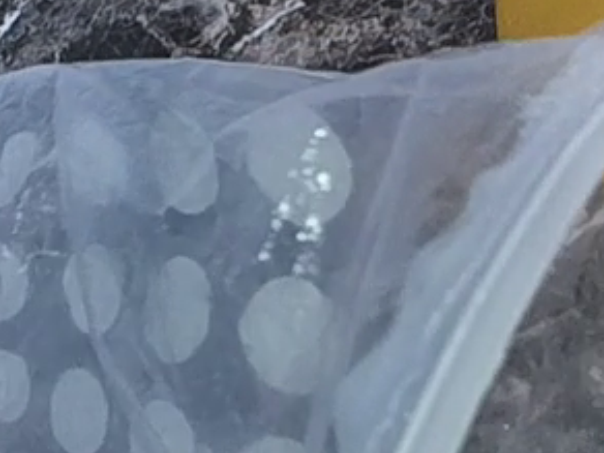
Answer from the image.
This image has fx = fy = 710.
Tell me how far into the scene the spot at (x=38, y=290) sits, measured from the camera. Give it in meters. approximately 0.283 meters
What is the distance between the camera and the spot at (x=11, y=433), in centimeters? approximately 26.1 centimeters
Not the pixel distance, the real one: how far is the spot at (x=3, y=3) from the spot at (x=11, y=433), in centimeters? approximately 24.5 centimeters
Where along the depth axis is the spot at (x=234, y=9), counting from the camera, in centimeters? approximately 33.7 centimeters
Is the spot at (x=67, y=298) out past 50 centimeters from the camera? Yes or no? no
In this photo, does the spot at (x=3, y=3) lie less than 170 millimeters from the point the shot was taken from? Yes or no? no
